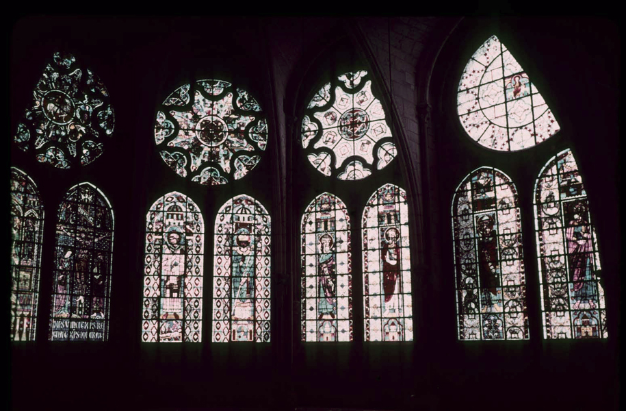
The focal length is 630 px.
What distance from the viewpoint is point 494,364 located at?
11.9m

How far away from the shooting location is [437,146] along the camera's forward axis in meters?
13.6

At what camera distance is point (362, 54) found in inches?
505

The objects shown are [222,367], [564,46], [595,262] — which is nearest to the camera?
[564,46]

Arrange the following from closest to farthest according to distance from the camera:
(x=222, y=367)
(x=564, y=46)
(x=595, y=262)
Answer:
1. (x=564, y=46)
2. (x=595, y=262)
3. (x=222, y=367)

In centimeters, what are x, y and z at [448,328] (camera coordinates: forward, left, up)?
(1259, -269, -244)

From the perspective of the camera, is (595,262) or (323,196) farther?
(323,196)

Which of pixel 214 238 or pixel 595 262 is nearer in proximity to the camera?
pixel 595 262

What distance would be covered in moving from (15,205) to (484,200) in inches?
356

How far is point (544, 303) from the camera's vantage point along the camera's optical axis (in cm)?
1168

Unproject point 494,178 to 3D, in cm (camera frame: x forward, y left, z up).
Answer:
(1282, -367, 55)

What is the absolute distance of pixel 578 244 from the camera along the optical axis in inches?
452

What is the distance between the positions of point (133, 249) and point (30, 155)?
2.71 meters

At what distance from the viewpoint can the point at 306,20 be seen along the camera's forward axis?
1343 centimetres

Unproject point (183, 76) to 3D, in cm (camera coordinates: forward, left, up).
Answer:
(1473, 302, 300)

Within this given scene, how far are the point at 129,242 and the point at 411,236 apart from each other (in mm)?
5644

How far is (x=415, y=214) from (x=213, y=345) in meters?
5.03

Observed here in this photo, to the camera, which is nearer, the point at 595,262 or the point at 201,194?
the point at 595,262

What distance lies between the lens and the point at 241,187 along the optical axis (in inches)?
566

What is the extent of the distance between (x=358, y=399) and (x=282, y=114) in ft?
20.7

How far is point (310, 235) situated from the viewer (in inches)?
559

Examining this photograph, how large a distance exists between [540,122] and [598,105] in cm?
406

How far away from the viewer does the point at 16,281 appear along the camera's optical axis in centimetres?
1127
